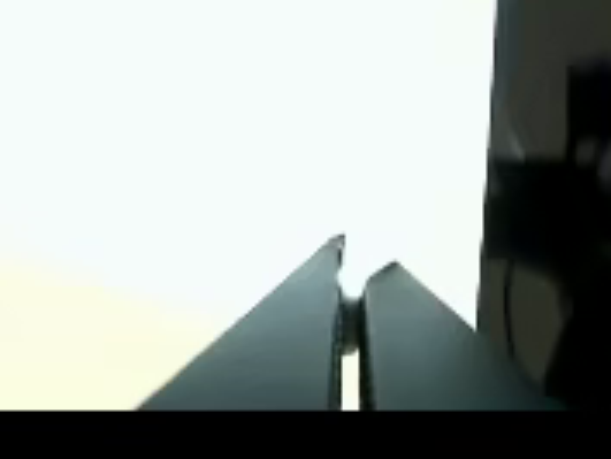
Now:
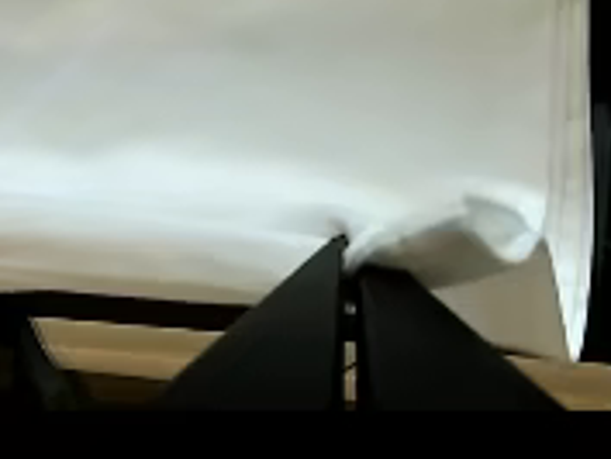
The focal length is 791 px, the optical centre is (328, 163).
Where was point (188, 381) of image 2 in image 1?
on the gripper
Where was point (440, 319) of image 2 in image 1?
on the gripper
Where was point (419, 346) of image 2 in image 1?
on the gripper
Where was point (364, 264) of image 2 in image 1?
on the gripper
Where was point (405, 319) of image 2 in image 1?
on the gripper
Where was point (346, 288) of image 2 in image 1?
on the gripper
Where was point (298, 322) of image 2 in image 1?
on the gripper
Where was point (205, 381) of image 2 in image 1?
on the gripper
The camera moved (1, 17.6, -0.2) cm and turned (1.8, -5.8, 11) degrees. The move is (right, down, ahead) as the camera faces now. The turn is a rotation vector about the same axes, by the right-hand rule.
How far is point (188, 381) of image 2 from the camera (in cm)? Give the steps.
In image 1: it moves with the camera, so can't triangulate
Depth ≈ 10.6 cm
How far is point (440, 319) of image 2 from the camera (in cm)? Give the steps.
In image 1: it moves with the camera, so can't triangulate
Depth ≈ 12.4 cm
